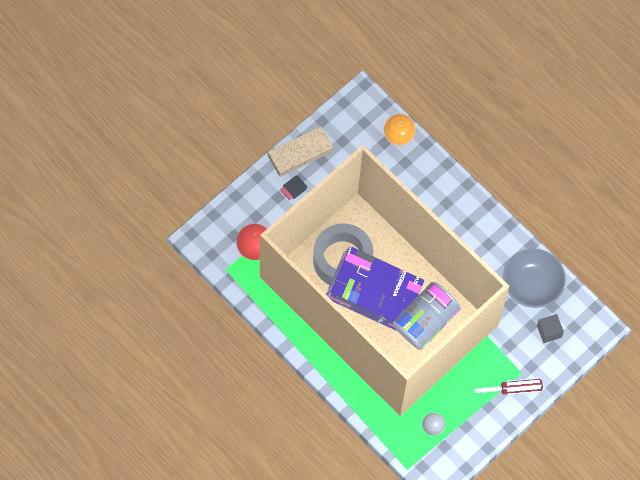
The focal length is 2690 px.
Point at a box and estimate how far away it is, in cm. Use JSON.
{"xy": [372, 287], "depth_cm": 497.2}
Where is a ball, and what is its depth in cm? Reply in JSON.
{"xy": [433, 424], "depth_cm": 494.8}
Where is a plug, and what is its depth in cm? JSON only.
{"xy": [293, 188], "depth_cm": 514.2}
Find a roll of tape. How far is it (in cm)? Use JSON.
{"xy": [334, 237], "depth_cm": 508.1}
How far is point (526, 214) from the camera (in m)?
5.855
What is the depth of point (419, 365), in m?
4.800
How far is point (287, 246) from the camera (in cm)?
504.9
